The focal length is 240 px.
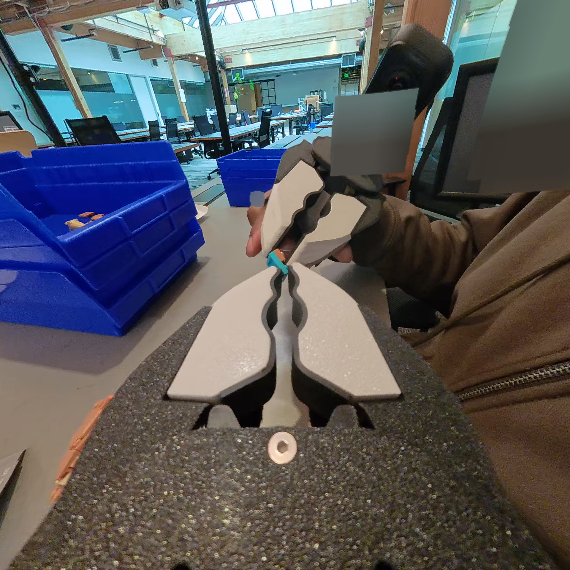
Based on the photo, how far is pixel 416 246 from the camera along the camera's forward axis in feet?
0.952

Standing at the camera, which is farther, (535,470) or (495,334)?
(495,334)

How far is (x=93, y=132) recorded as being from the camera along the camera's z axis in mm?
2524

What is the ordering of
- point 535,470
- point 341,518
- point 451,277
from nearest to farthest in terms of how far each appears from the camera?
point 341,518
point 535,470
point 451,277

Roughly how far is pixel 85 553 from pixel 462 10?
5968mm

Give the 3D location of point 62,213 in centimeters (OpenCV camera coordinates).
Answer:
(-39.8, -12.8, 42.8)

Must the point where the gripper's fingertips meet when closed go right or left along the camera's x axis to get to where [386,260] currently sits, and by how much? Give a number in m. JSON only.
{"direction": "right", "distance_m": 0.126}

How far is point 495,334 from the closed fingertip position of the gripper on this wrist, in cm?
15.3

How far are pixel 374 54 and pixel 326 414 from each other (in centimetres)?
633.7

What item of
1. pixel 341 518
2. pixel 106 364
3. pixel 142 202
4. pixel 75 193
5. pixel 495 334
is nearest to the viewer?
pixel 341 518

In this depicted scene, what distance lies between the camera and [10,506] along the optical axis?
16.3cm

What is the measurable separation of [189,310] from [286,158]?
0.224 meters

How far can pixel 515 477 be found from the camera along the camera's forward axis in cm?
12.3

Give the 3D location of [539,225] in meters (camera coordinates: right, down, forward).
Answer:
(0.184, -0.043, 0.173)

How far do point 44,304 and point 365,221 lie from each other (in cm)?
34.2

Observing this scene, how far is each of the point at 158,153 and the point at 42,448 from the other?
350 millimetres

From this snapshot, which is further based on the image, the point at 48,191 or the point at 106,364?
the point at 48,191

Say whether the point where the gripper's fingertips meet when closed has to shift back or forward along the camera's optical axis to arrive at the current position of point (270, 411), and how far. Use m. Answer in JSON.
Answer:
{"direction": "forward", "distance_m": 0.059}

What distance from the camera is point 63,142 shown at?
61.5cm

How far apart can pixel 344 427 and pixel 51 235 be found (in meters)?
0.254

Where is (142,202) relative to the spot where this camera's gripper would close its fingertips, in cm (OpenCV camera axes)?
(-16.5, -8.7, 13.4)

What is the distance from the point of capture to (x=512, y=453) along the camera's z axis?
129mm

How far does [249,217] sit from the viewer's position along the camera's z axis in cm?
21.4

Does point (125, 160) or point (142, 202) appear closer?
point (142, 202)

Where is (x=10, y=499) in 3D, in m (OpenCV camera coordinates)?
(-0.191, 0.149, 0.166)

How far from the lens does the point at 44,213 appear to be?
417mm

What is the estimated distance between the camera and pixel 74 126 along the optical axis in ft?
7.813
